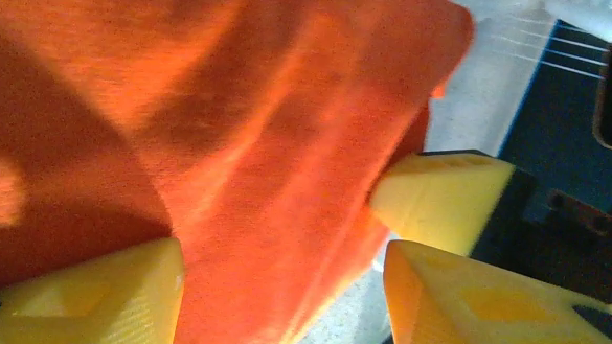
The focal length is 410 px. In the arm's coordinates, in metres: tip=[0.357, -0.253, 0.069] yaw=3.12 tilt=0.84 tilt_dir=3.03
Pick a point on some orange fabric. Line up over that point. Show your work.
Orange fabric: at (178, 58)
Going straight down, the gripper lands at: (220, 215)
Gap right in the image ≈ -0.005 m
Gap up in the image ≈ 0.045 m
Image right, in the arm's axes = (cos(yaw), sin(yaw)) = (cos(3.12), sin(3.12)) = (-1.000, 0.022)
Image up, in the arm's axes = (-sin(yaw), cos(yaw)) = (-0.022, -1.000)
Move = gap right * image right + gap up * image up = -0.005 * (-1.000, 0.022) + 0.045 * (-0.022, -1.000) = (0.004, -0.045) m
New position = tip + move = (0.357, -0.253) + (0.004, -0.045) = (0.361, -0.298) m
Distance to move = sqrt(0.004^2 + (-0.045)^2) = 0.045 m
Lined up before the move (within 0.02 m)? 0.045 >= 0.02, so no
